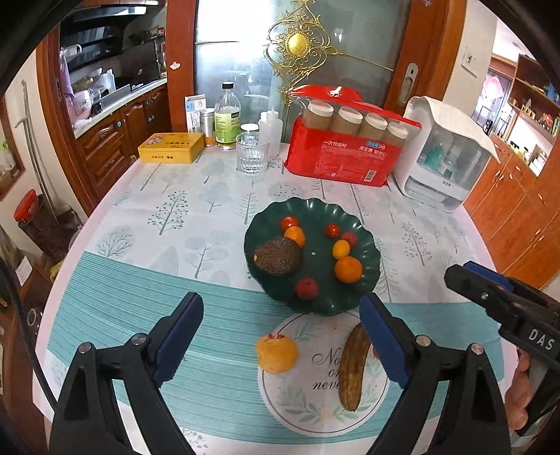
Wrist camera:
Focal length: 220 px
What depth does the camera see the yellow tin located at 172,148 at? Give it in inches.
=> about 19.0 inches
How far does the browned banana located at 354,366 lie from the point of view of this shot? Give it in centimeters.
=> about 23.4 centimeters
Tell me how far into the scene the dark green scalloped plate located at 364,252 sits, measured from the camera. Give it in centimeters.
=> about 37.8 centimeters
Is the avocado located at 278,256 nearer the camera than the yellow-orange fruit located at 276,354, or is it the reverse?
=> the yellow-orange fruit
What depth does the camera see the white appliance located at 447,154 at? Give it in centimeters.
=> about 41.3 centimeters
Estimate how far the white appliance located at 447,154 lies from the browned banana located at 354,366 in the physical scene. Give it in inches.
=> about 22.0 inches
